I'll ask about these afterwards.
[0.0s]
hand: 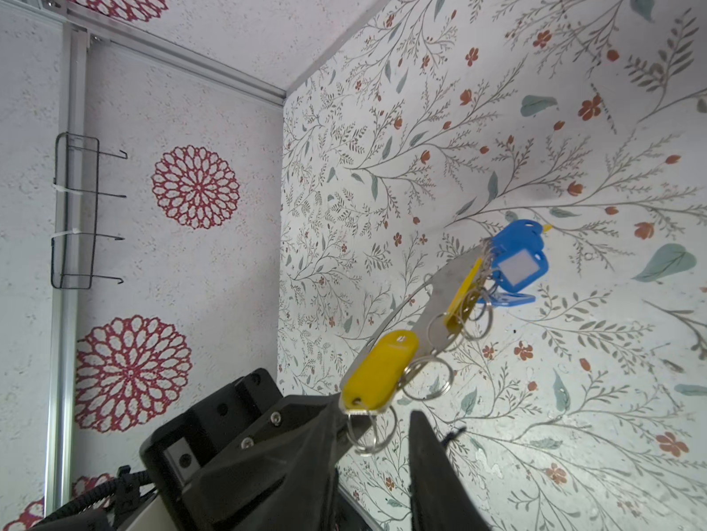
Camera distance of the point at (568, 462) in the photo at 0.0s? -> 23.9 centimetres.
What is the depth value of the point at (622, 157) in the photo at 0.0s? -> 20.9 centimetres.
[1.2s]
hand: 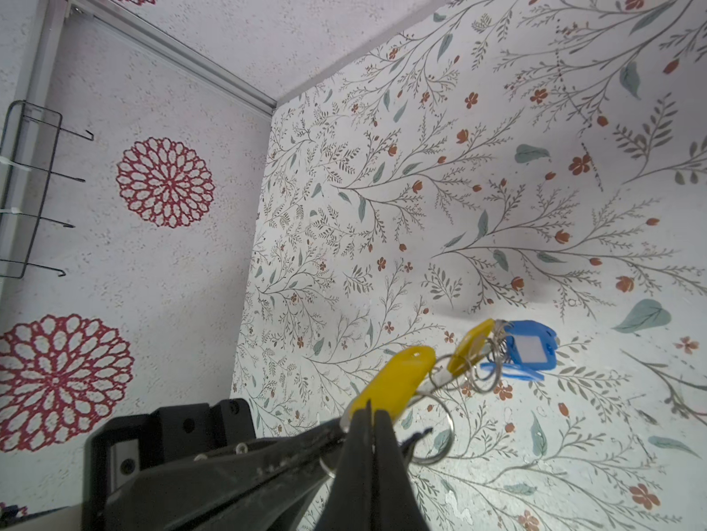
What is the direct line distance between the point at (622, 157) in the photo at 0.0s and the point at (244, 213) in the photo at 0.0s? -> 70.3 centimetres.
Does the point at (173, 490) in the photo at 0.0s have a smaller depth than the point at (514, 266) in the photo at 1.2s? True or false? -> True.
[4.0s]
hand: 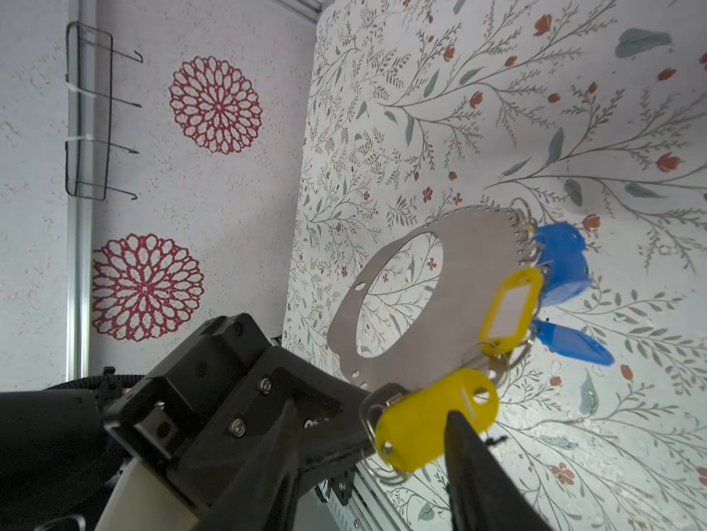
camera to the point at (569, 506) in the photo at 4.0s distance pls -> 22.5 centimetres.
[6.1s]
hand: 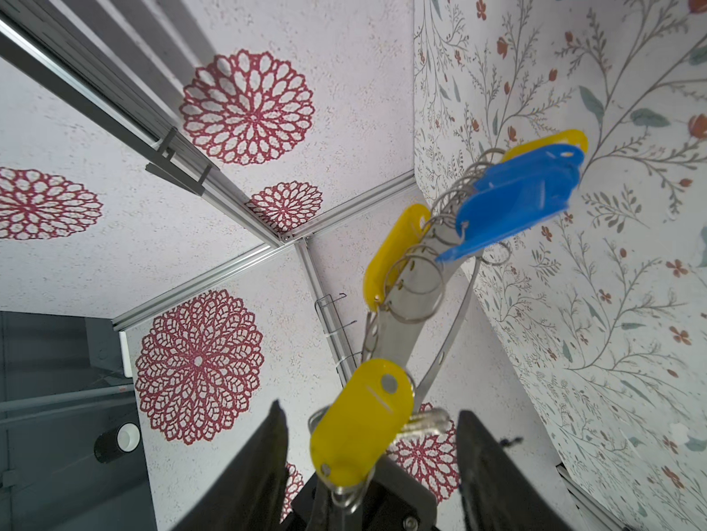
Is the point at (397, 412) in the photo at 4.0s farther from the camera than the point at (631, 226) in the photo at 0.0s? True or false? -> False.
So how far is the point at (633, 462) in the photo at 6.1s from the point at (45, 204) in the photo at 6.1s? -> 88.2 centimetres.
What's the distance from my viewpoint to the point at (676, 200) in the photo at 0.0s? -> 18.6 centimetres.
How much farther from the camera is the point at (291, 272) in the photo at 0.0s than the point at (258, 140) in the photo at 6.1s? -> 11.9 centimetres.
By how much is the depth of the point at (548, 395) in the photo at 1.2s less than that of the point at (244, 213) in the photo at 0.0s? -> 49.2 centimetres.
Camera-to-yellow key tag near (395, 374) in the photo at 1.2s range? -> 12.0 centimetres.
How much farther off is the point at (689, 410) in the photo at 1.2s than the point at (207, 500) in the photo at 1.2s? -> 7.7 centimetres.
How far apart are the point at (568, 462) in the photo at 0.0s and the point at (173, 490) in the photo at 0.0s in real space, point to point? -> 28.5 centimetres.
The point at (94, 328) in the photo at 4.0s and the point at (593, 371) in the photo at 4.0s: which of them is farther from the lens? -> The point at (94, 328) in the photo at 4.0s.
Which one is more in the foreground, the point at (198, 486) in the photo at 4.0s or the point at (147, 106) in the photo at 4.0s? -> The point at (198, 486) in the photo at 4.0s.
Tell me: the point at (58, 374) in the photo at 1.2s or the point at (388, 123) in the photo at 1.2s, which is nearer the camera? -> The point at (388, 123) in the photo at 1.2s.
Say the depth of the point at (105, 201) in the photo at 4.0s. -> 56.3 centimetres.
